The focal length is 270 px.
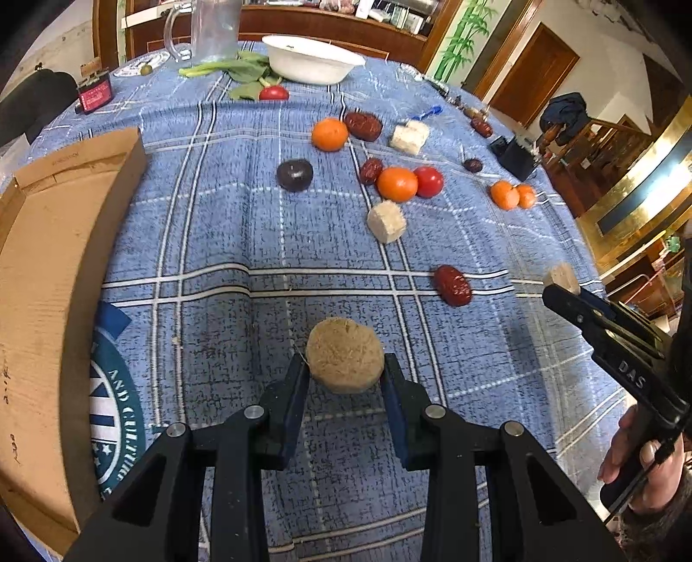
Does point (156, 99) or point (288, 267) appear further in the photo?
point (156, 99)

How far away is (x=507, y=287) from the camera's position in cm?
20.4

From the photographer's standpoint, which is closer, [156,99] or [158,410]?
[158,410]

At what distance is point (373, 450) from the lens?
0.125m

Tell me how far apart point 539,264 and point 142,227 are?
0.373 metres

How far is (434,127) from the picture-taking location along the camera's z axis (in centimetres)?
31.2

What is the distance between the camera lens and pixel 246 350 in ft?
0.431

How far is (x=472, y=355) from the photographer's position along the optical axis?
6.52 inches

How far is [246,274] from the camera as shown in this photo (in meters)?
0.150

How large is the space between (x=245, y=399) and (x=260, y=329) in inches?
1.55

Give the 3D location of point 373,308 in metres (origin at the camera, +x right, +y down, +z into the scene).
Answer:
(0.017, 0.011, 0.163)

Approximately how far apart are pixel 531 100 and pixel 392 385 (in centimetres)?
531.7

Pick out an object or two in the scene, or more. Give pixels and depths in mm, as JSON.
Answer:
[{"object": "tomato", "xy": [429, 182], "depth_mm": 205}, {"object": "round tan cake", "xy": [344, 354], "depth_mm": 103}, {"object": "orange", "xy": [397, 184], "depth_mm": 195}, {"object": "big date", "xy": [363, 126], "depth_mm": 232}, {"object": "blue checked table", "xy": [225, 225], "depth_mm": 159}]

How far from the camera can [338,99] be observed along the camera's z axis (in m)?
0.281

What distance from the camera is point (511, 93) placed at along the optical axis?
2803mm

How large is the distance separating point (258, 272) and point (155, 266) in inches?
2.74

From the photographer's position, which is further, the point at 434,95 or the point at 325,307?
the point at 434,95

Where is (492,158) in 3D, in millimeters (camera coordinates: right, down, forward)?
(226, -204, 324)
